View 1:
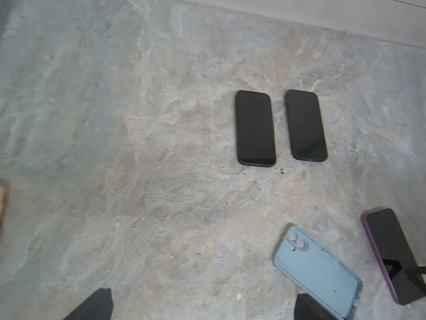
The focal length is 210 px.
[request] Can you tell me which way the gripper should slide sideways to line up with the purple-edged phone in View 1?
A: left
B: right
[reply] B: right
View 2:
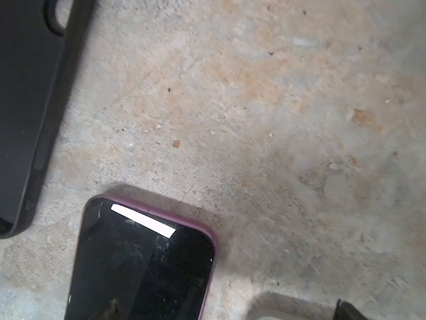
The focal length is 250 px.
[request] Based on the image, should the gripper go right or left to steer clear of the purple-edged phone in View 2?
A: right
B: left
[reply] A: right
